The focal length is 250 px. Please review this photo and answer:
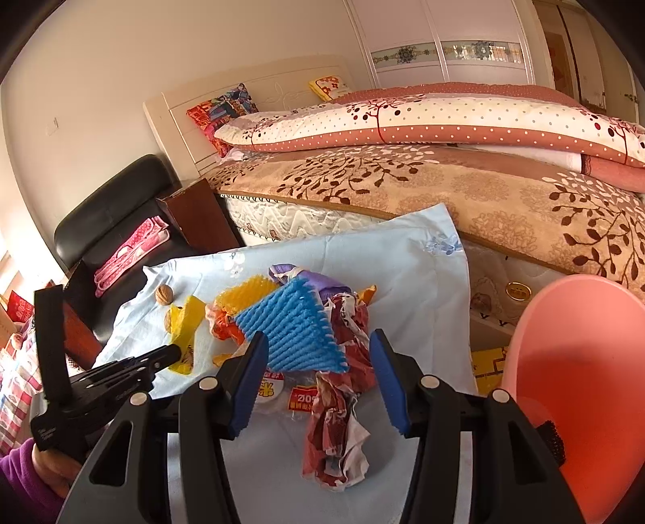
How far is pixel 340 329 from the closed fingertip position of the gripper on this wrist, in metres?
0.06

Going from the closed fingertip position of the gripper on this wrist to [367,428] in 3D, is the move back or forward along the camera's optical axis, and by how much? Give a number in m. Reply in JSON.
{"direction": "forward", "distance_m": 0.021}

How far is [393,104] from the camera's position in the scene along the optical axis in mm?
500

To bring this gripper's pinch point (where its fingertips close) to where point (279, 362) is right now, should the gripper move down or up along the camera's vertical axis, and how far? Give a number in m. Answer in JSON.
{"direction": "down", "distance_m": 0.027}

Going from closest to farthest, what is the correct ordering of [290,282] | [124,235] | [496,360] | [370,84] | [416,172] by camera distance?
[290,282] → [496,360] → [416,172] → [124,235] → [370,84]

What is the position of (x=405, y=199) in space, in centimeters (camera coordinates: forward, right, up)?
(37.1, 13.6, 12.0)

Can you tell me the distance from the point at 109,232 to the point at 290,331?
1.34 meters

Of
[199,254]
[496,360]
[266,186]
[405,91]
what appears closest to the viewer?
[496,360]

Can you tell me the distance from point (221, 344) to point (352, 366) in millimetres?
155

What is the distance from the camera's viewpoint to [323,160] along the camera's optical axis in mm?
617

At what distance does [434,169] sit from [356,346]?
1.256 feet

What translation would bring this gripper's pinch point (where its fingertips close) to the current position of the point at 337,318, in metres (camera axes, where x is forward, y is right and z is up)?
(0.058, 0.011, 0.002)

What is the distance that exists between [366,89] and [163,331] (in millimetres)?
2774

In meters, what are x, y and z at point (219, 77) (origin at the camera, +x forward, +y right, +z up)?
(1.093, -0.635, 1.228)

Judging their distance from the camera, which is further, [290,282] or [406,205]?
[406,205]

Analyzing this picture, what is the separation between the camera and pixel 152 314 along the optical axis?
33.6 centimetres

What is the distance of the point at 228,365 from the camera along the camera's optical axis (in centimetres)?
8.7

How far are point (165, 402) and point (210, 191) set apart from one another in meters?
0.91

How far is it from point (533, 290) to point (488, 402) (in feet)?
1.11

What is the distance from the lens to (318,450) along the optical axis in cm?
12.8

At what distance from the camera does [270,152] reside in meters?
0.97

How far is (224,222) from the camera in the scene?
2.962 feet

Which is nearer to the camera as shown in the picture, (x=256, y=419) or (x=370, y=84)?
(x=256, y=419)

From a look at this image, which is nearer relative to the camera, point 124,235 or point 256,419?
point 256,419

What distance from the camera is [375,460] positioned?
129mm

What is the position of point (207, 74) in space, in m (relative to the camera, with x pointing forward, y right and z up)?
(1.042, -0.697, 1.229)

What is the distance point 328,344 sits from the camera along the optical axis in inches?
4.87
